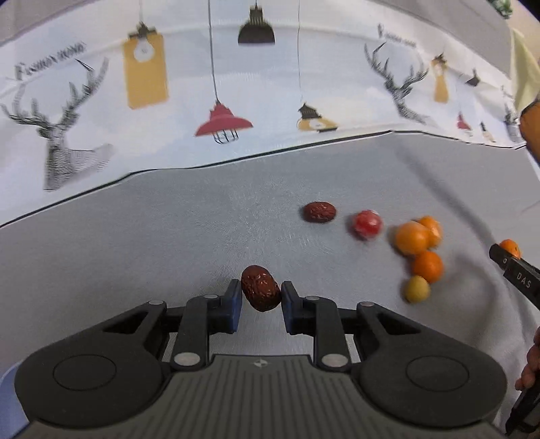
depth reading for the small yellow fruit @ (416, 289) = 8.3 inches
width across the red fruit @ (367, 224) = 1.2 inches
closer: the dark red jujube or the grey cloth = The dark red jujube
